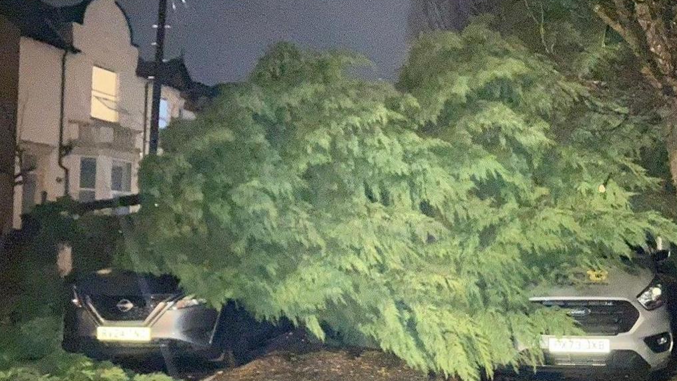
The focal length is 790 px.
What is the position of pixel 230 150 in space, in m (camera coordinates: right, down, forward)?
(-1.16, -0.43, 8.49)

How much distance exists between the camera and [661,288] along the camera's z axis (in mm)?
8115

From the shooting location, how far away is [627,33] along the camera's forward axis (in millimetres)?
7776

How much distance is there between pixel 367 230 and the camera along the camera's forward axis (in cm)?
831

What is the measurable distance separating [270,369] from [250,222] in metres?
1.75

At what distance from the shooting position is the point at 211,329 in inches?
336

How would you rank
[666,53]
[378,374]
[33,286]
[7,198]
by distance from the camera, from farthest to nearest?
1. [7,198]
2. [33,286]
3. [378,374]
4. [666,53]

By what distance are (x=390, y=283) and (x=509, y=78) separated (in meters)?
2.57

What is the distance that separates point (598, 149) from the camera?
28.5ft

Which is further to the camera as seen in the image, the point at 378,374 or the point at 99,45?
the point at 99,45

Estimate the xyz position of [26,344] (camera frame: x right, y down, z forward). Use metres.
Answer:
(-3.64, 1.80, 9.28)

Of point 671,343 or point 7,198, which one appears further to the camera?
point 7,198

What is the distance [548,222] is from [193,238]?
379 centimetres

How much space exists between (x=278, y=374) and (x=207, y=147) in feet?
8.58

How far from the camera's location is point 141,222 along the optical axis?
8828mm

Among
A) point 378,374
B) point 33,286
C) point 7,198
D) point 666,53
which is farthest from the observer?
point 7,198

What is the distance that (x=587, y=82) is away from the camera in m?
8.36

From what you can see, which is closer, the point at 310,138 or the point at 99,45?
the point at 310,138

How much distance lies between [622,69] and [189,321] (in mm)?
5402

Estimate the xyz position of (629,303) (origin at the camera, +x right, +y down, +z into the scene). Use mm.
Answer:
(2937, 1143, 7851)

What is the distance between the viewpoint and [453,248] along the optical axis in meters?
8.48

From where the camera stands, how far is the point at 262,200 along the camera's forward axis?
27.3 feet

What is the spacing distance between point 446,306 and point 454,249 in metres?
0.66
